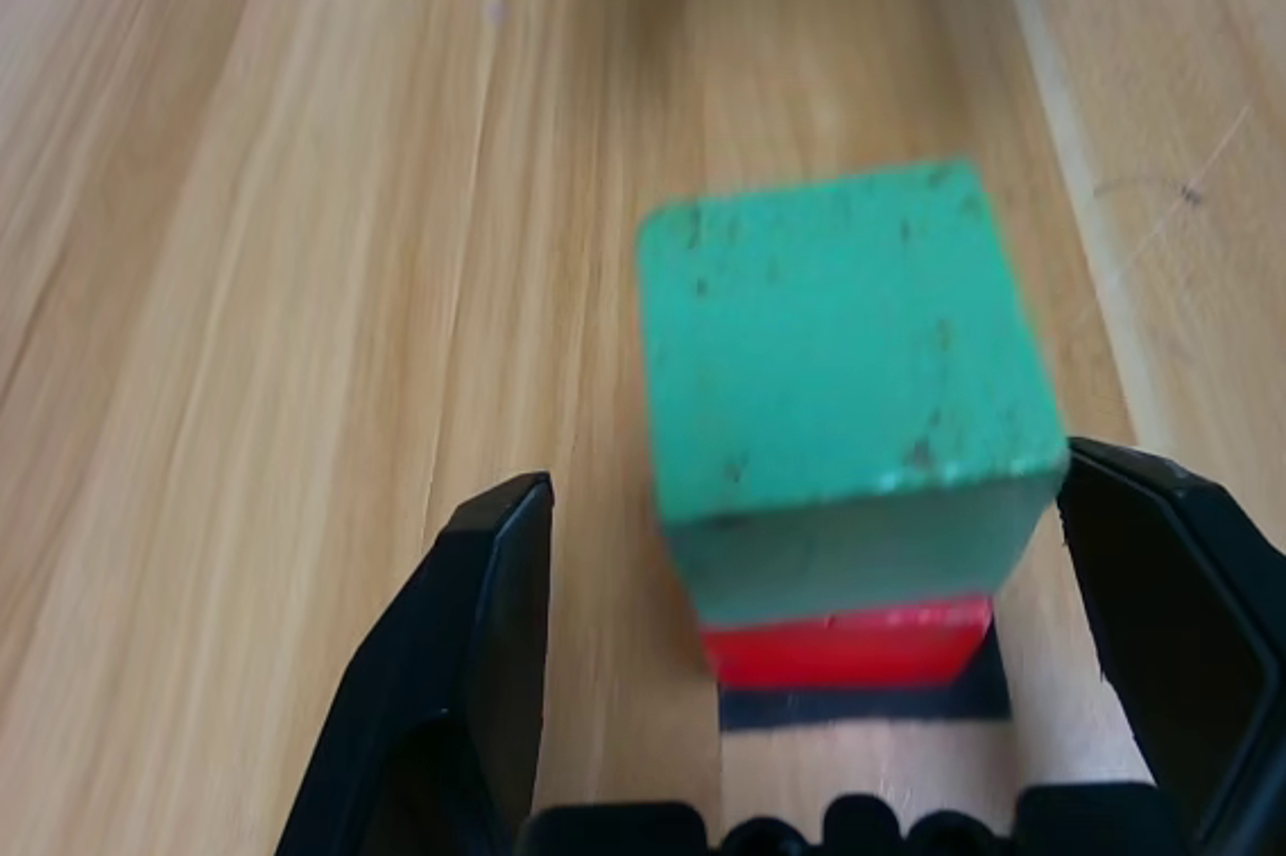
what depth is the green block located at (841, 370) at 9.0cm
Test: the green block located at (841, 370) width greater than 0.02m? yep
